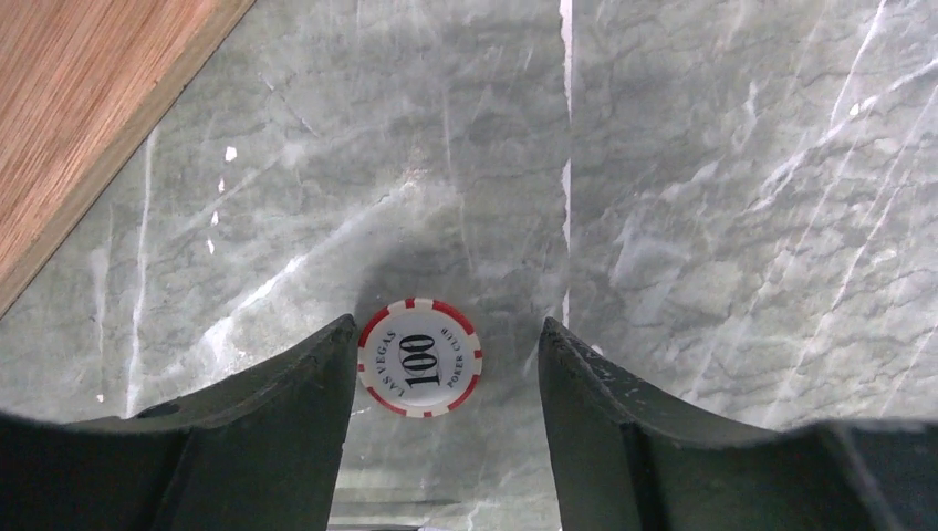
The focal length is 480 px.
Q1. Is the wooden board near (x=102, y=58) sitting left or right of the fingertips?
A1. left

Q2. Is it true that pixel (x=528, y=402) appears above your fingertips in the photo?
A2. no

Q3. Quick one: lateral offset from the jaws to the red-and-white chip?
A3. 1.0 centimetres left

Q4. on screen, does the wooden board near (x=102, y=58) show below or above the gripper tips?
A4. above

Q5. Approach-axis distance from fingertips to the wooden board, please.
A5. 4.0 centimetres

